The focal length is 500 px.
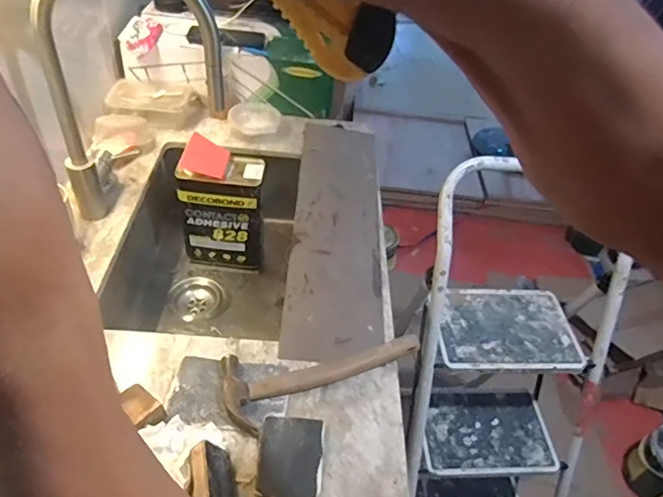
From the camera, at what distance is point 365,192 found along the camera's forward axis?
3.391 ft

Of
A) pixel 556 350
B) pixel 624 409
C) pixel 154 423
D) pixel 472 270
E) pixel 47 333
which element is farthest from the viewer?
pixel 472 270

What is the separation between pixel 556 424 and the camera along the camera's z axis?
165.5 cm

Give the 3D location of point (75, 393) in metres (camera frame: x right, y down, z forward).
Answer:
(-0.074, 0.042, 0.145)

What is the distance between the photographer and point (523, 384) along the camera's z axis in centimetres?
122.0

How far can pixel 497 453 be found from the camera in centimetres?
108.7

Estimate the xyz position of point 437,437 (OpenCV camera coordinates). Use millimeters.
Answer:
(235, 417, 1104)

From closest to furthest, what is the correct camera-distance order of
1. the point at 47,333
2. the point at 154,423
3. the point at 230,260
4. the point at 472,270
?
the point at 47,333 < the point at 154,423 < the point at 230,260 < the point at 472,270

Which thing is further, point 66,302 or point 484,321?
point 484,321

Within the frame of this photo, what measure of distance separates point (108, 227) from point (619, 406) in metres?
1.67

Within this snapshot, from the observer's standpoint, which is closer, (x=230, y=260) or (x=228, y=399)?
(x=228, y=399)

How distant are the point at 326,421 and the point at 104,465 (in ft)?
1.72

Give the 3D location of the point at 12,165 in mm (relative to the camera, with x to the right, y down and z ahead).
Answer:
(-78, -20, 123)

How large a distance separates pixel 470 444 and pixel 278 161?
0.75 metres

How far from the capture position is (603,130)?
0.18 metres

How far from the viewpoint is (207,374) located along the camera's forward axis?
2.246 feet

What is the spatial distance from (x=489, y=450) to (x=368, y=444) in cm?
57.3

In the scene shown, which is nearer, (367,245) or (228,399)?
(228,399)

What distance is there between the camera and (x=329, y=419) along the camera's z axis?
0.65 metres

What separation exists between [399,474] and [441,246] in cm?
41.6

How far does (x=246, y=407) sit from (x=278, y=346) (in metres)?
0.11

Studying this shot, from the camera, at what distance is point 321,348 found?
28.89 inches

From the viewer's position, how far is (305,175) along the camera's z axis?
105.1 centimetres
